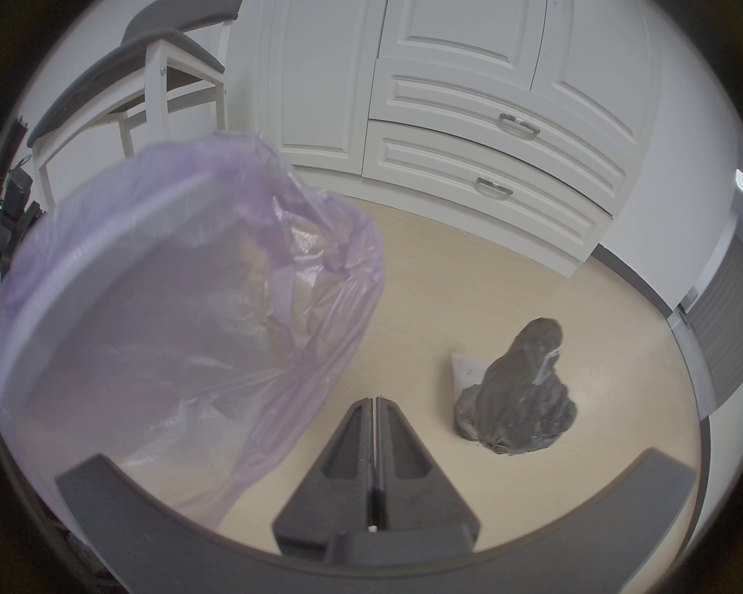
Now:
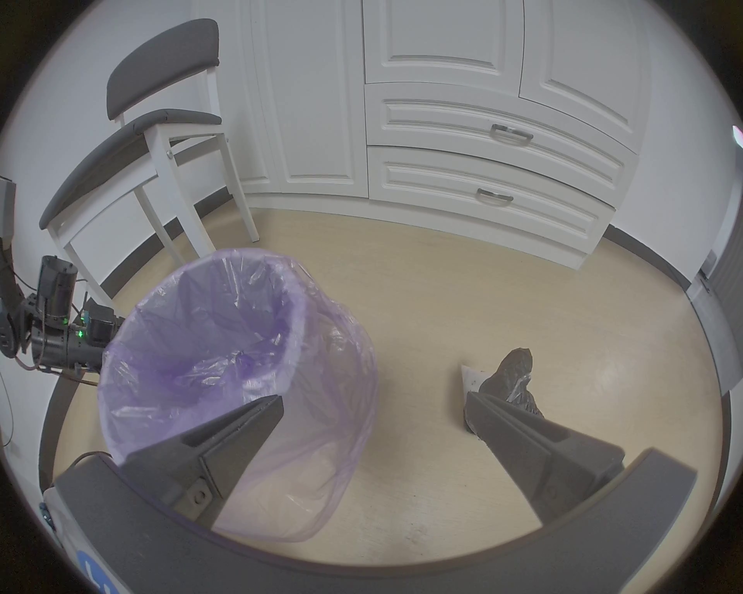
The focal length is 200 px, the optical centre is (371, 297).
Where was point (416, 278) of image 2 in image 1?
[403, 257]
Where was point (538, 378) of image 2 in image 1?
hidden
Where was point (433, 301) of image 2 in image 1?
[421, 281]
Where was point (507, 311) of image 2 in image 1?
[501, 304]
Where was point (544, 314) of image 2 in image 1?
[538, 313]
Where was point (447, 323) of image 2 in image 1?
[435, 306]
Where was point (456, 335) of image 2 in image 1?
[446, 320]
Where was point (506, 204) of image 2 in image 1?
[505, 197]
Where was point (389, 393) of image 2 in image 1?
[360, 379]
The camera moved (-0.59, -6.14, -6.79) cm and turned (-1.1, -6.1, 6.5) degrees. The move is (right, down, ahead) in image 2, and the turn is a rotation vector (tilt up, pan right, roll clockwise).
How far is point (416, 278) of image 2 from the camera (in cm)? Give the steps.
In image 1: (403, 257)
Lens distortion: small
Without the rotation = (403, 257) rotated by (1.1, 6.1, -6.5) degrees = (420, 247)
Disparity in y = 247 - 278 = -31 px
Pixels from centre = 247 - 297 = -50 px
Depth = (focal length * move down - pixels from centre * move ahead) / disparity = (200 * (-6.14) - (-50) * (-6.79)) / (-31) = (-1228 - 339.5) / (-31) = -1567.5 / (-31) = 50.6 cm
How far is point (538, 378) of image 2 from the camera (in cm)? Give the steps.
In image 1: hidden, so can't triangulate
Estimated depth ≈ 31.1 cm
